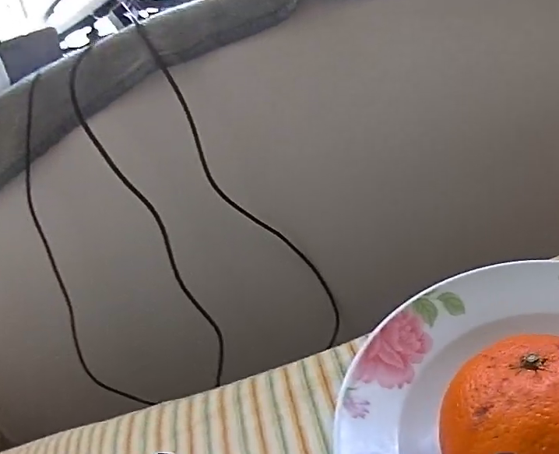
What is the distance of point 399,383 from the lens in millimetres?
194

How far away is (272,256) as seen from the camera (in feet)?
1.323

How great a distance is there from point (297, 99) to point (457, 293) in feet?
0.643

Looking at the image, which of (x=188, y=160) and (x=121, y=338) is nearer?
(x=188, y=160)

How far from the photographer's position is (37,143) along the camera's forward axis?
32.6 centimetres

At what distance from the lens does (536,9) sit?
336 millimetres

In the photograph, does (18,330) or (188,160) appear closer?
(188,160)

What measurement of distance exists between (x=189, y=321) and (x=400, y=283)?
197 millimetres

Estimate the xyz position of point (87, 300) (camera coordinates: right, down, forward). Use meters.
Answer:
(-0.162, 0.054, 0.376)

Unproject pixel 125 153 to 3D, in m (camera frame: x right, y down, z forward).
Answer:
(-0.112, -0.057, 0.338)

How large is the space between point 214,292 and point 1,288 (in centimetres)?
19.2

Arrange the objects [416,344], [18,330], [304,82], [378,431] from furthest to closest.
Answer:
[18,330]
[304,82]
[416,344]
[378,431]

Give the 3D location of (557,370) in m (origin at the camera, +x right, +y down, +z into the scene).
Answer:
(0.088, 0.042, 0.128)

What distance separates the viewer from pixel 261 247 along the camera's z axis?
0.396 metres

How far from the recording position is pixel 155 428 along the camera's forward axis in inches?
9.46

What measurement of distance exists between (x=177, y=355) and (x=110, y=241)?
0.409 feet

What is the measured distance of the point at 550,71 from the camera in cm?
36.1

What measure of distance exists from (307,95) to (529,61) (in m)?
0.194

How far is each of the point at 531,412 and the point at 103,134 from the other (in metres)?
0.318

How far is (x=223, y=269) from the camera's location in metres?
0.394

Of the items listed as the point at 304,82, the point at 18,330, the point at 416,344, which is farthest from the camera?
the point at 18,330

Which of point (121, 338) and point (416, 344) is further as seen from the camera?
point (121, 338)

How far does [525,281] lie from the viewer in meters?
0.215
